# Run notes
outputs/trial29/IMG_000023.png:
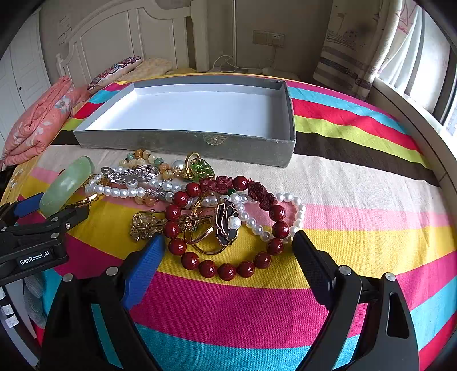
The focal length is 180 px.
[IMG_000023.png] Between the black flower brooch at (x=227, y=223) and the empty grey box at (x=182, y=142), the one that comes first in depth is the black flower brooch.
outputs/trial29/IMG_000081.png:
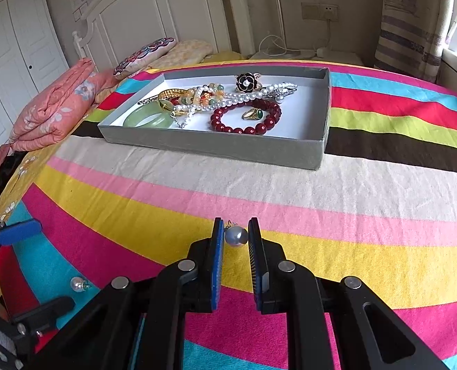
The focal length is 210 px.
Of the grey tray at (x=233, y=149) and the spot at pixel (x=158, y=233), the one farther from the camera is the grey tray at (x=233, y=149).
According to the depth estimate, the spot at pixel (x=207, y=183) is 18.6 centimeters from the camera.
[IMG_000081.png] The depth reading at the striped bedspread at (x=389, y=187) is 14.0 centimeters.
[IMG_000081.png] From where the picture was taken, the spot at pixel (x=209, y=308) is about 6.6 centimeters away.
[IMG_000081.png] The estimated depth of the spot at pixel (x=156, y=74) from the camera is 46.6 centimeters.
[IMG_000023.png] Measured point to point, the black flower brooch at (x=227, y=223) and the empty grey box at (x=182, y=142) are 9.2 centimeters apart.
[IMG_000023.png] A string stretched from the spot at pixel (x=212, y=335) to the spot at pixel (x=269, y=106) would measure 26.7 centimeters.
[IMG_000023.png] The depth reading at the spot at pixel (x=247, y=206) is 13.4 centimeters.
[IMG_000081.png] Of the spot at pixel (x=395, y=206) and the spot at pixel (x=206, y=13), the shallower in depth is the spot at pixel (x=395, y=206).
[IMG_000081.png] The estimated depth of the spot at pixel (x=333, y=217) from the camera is 13.9 centimeters.
